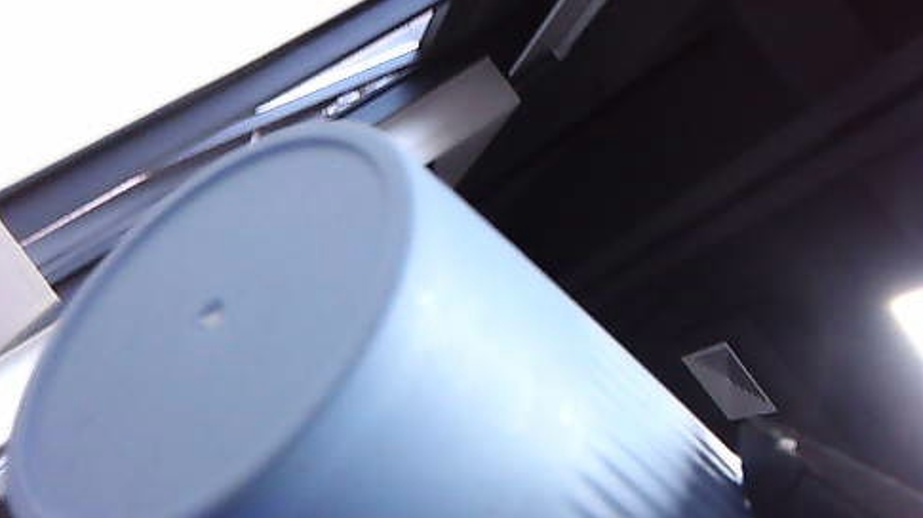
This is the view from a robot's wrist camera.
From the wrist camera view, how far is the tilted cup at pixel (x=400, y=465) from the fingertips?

0.05 m

